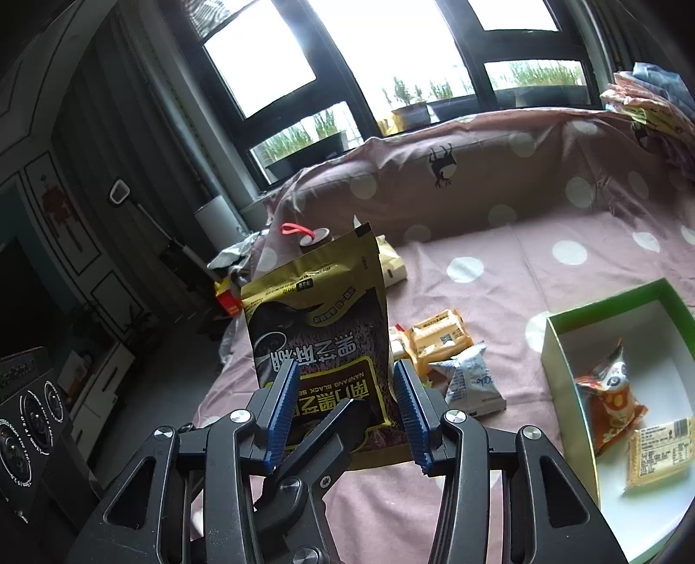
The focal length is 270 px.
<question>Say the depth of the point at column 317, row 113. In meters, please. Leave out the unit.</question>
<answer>1.051</answer>
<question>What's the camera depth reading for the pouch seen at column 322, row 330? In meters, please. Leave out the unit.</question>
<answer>0.134</answer>
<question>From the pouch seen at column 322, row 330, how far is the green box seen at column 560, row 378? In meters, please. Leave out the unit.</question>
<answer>0.227</answer>
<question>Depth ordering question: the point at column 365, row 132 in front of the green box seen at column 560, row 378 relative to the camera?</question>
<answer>no</answer>
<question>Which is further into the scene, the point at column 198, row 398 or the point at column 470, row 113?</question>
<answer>point at column 198, row 398</answer>
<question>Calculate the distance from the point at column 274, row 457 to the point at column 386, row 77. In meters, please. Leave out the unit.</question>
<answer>1.376</answer>
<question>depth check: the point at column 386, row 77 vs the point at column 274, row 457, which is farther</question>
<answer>point at column 386, row 77</answer>
